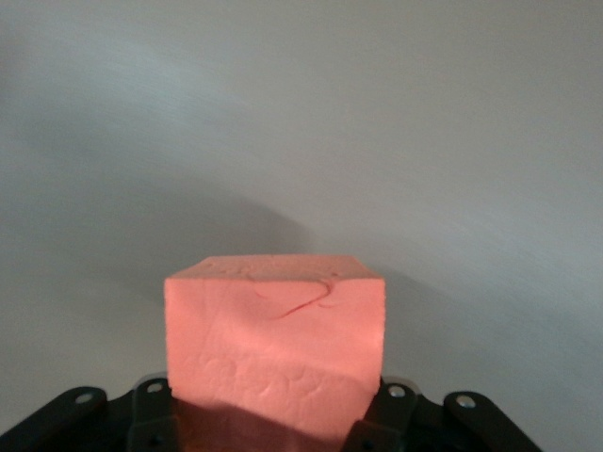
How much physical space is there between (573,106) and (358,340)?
0.598ft

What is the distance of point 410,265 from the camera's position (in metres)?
0.206

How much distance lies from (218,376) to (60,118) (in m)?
0.191

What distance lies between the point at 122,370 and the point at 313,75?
0.684ft

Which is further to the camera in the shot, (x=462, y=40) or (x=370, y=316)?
(x=462, y=40)

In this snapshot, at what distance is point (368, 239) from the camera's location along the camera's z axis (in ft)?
0.675

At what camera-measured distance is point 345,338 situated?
0.105 metres

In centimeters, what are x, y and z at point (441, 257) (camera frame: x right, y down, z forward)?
(7.7, 1.5, 20.4)

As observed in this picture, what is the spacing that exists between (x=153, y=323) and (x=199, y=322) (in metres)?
0.135

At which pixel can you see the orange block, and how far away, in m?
[275,344], 0.104 m

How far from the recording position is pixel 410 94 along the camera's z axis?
197 mm

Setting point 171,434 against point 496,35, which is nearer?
point 171,434

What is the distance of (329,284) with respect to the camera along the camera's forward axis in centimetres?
10.2

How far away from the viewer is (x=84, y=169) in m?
0.213

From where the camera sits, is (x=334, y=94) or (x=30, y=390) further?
(x=30, y=390)

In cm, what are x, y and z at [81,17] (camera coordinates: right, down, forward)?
(-12.6, -12.0, 20.5)

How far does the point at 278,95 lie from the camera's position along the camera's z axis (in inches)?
7.94

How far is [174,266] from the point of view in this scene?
0.215 meters
